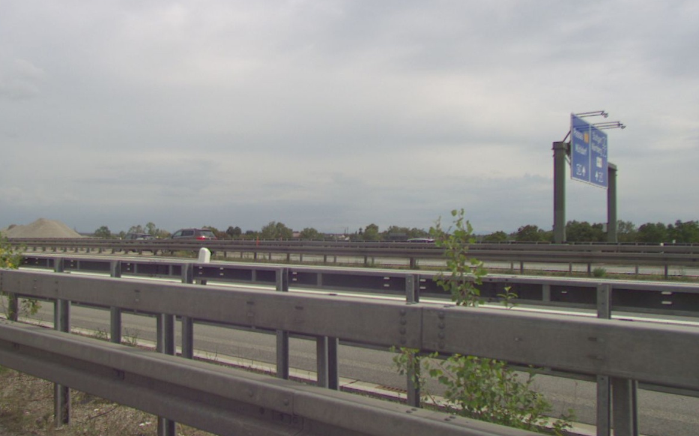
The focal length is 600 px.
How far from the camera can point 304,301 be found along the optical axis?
39.5 ft

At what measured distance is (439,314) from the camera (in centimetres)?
1042

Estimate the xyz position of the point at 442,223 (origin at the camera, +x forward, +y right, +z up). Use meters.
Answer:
(4.29, 0.63, -0.04)

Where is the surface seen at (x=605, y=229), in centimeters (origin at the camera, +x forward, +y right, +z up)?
(5177, 2028, -95)

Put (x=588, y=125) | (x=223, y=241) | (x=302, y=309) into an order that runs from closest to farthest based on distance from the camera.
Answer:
(x=302, y=309) → (x=223, y=241) → (x=588, y=125)

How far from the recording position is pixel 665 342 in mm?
8171

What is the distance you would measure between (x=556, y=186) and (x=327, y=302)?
30716 mm

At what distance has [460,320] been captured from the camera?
979 centimetres

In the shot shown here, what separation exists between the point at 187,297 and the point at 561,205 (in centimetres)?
3156

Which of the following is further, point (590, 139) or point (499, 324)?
point (590, 139)

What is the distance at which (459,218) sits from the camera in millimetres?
4080

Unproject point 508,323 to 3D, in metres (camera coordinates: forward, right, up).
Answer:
(9.52, 2.37, -1.56)

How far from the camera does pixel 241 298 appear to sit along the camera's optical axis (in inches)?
490

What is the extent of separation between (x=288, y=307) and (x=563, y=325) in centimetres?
457

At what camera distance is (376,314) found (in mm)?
10328

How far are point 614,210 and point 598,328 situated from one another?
4594 cm

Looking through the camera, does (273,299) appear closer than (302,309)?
No

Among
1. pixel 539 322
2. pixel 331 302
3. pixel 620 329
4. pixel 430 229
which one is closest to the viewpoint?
pixel 430 229

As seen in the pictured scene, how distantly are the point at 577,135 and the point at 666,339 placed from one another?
35.2m

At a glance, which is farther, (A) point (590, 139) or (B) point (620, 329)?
(A) point (590, 139)

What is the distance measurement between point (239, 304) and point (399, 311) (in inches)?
123

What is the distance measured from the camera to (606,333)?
8743 mm

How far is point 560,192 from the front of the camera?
39385 millimetres
